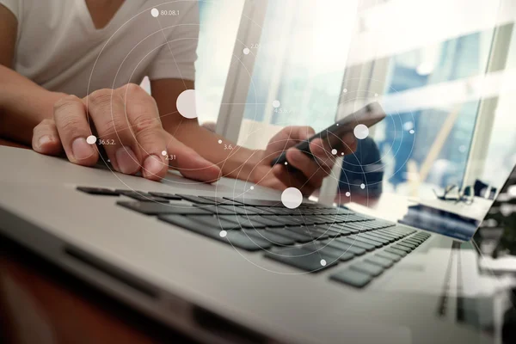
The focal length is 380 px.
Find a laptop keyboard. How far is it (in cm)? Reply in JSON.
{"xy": [284, 230], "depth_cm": 14.2}
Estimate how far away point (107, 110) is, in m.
0.196
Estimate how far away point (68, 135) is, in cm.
18.1
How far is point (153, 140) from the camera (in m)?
0.206
